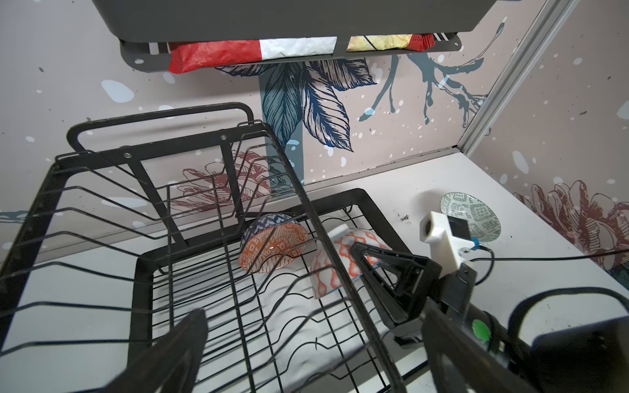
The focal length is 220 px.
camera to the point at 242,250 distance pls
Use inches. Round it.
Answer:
13
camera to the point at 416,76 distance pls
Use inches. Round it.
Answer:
20
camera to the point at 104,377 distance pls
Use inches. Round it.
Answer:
12
